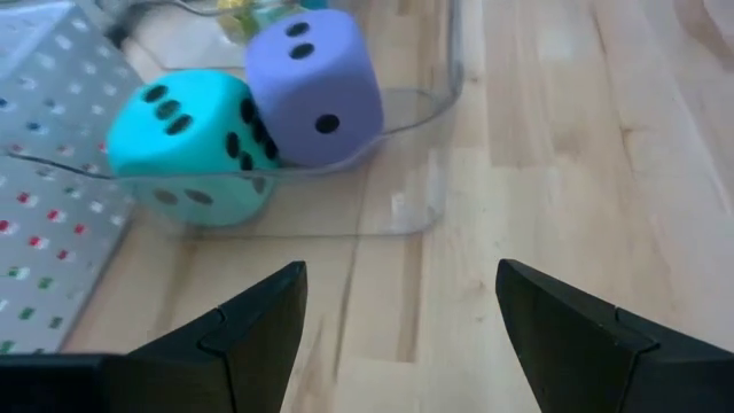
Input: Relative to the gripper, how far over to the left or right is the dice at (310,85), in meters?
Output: Laterally, the dice at (310,85) lies away from the gripper tips by 0.047 m left.
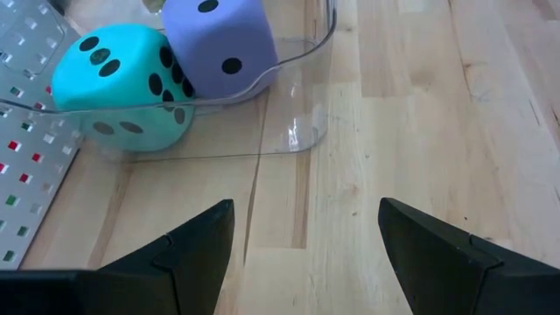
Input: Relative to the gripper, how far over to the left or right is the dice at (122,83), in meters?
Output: Laterally, the dice at (122,83) lies away from the gripper tips by 0.124 m left.
